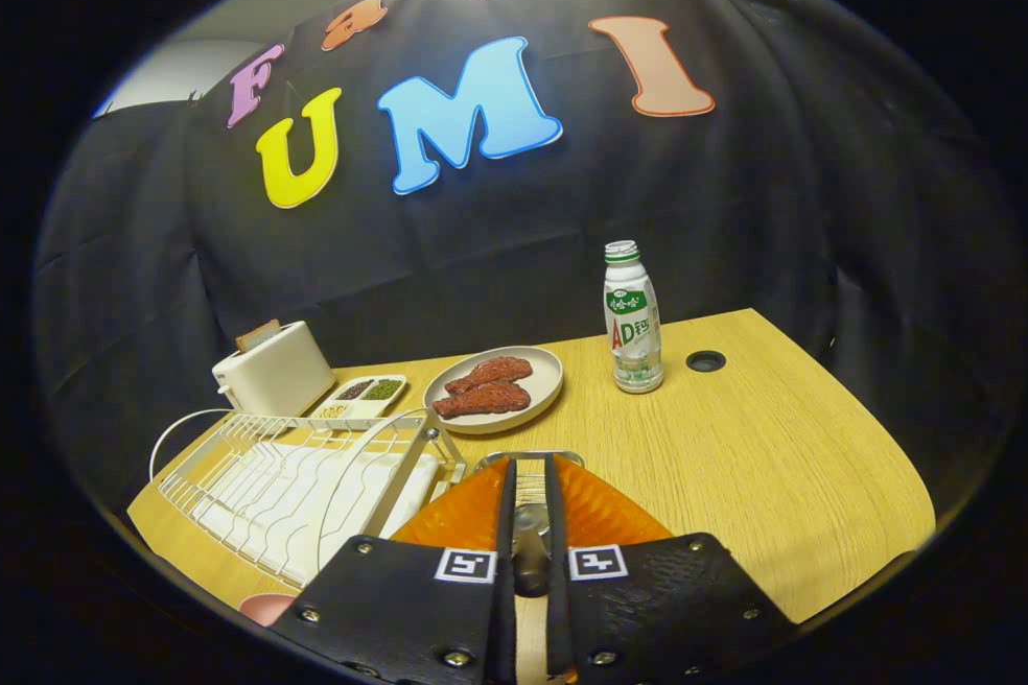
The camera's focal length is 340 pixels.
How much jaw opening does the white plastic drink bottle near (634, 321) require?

5.8 centimeters

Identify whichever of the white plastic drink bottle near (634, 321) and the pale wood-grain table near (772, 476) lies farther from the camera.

the white plastic drink bottle

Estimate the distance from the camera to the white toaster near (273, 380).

45.2 centimeters

